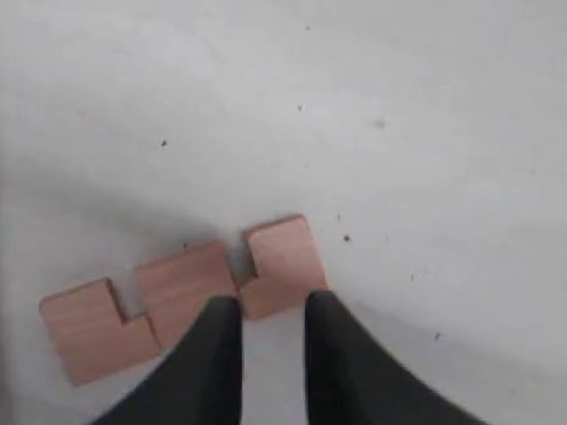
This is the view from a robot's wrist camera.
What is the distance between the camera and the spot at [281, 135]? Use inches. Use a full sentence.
Looking through the camera, the spot at [281, 135] is about 6.6 in away.
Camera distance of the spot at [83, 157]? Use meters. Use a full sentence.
The spot at [83, 157] lies at roughly 0.155 m from the camera.
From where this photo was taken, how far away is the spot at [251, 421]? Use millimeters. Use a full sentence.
The spot at [251, 421] has a depth from the camera of 179 mm.
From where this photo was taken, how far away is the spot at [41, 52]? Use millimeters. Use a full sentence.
From the viewpoint of this photo, the spot at [41, 52] is 149 mm away.
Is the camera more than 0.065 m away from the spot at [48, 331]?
Yes.
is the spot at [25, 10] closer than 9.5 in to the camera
Yes.
